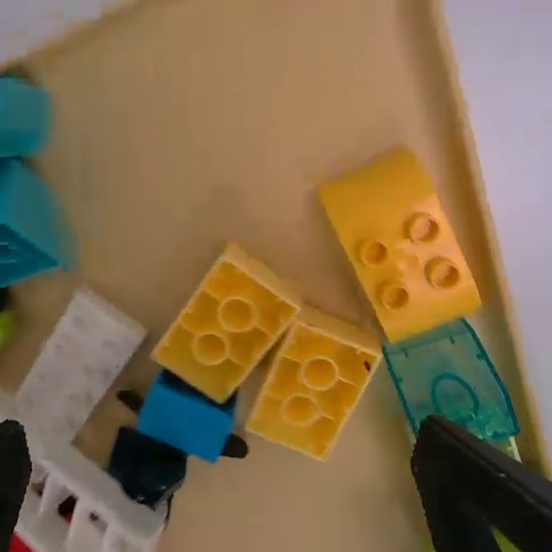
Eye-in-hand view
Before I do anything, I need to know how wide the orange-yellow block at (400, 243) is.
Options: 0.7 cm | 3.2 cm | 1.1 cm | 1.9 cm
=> 3.2 cm
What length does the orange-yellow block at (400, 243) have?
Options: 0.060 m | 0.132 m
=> 0.060 m
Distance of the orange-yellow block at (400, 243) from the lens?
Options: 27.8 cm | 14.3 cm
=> 14.3 cm
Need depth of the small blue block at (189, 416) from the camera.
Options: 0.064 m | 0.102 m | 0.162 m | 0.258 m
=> 0.162 m
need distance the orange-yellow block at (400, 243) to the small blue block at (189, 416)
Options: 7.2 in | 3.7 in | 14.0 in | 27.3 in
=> 3.7 in
